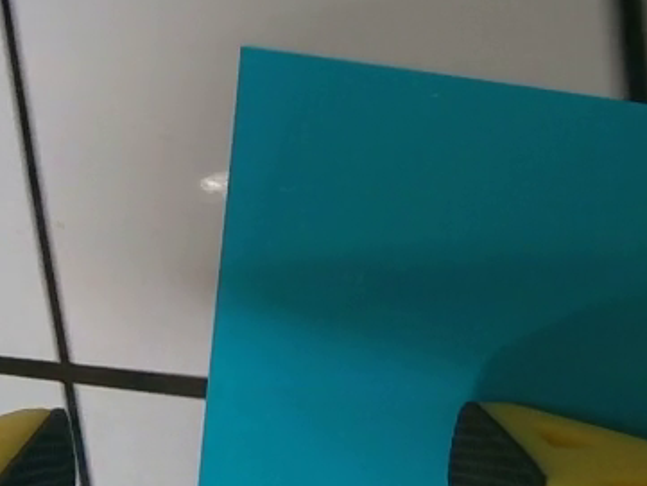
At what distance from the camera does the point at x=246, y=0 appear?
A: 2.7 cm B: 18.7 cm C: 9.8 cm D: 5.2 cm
C
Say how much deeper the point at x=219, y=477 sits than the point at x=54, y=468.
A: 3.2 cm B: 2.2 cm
A
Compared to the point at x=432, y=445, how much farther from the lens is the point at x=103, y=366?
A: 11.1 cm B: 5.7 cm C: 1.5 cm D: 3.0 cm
D
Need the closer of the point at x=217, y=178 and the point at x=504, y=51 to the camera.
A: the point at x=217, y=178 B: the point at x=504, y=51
B
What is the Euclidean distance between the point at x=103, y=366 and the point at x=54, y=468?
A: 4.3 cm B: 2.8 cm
A
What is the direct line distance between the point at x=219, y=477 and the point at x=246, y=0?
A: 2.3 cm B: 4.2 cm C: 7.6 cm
C
